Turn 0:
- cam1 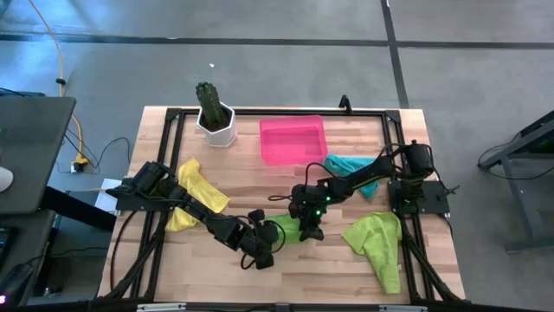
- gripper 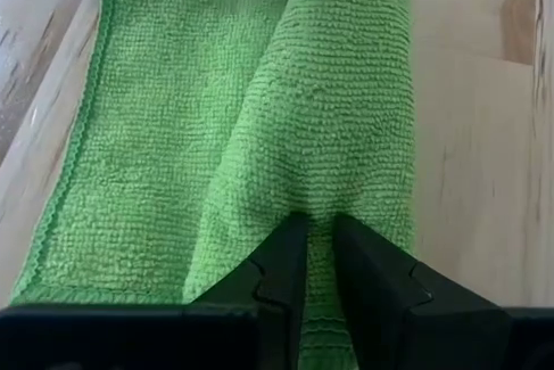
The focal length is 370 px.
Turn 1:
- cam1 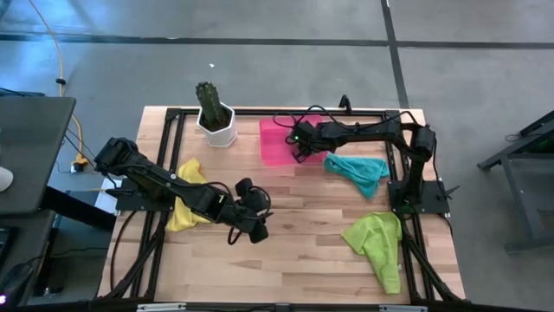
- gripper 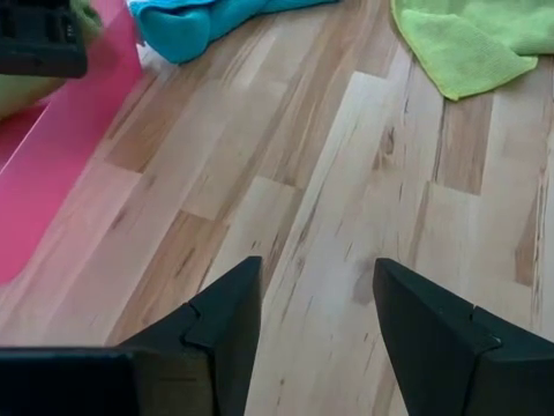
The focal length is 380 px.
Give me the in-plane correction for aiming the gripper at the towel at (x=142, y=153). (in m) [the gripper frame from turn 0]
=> Shift it 0.06 meters left and 0.02 meters up.
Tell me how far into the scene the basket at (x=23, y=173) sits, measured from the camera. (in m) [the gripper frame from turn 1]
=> Estimated at 0.24 meters.
